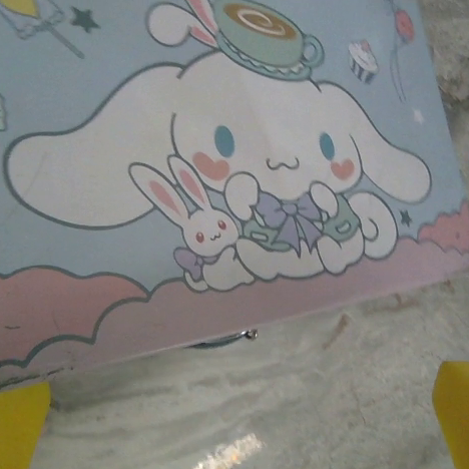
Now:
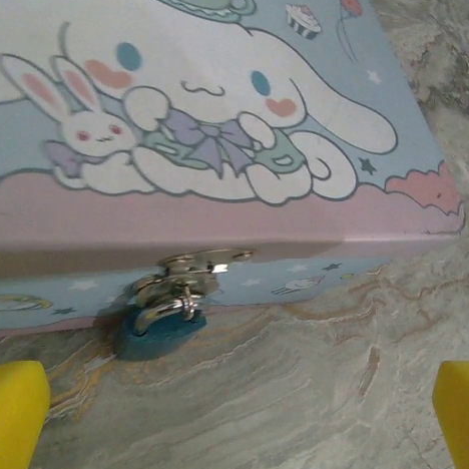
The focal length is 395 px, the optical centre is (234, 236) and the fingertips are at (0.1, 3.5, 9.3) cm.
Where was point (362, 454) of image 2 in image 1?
[310, 394]
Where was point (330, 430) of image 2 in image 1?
[289, 369]
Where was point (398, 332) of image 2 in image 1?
[370, 306]
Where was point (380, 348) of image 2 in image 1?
[350, 316]
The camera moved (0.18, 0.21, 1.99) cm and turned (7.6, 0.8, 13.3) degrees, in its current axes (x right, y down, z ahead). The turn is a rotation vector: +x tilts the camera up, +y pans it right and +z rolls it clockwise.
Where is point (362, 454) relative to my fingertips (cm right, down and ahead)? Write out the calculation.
Same point in image 1: (310, 394)
Lens distortion: small
With the camera's turn undone = (310, 394) rotated by (-7.6, -0.8, -13.3) degrees = (351, 434)
Parallax in y = 434 - 454 = -20 px
Pixels from centre = 434 - 236 = 198 px
Depth = (focal length * move down - pixels from centre * move ahead) / parallax = (395 * 0.21 - 198 * 1.99) / (-20) = (82.95 - 394.02) / (-20) = -311.07 / (-20) = 15.6 cm
Right of the camera = (x - centre x) * depth / focal length = (362 - 234) * 15.6 / 395 = 5.1 cm
Down from the camera = (y - centre y) * depth / focal length = (454 - 236) * 15.6 / 395 = 8.6 cm
Offset = (right, down, depth) - fingertips = (5.1, 8.6, 15.6) - (0.1, 3.5, 9.3) = (5.0, 5.1, 6.3) cm
Would closing now pinch that exact spot? no
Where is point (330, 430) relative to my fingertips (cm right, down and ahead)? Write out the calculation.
Same point in image 1: (289, 369)
Lens distortion: small, but the parallax is too slight for a reliable depth
Depth by eye: about 15.2 cm
Right of the camera = (x - centre x) * depth / focal length = (330 - 234) * 15.2 / 395 = 3.7 cm
Down from the camera = (y - centre y) * depth / focal length = (430 - 236) * 15.2 / 395 = 7.5 cm
Offset = (right, down, depth) - fingertips = (3.7, 7.5, 15.2) - (0.1, 3.5, 9.3) = (3.6, 4.0, 5.9) cm
Would closing now pinch that exact spot? no
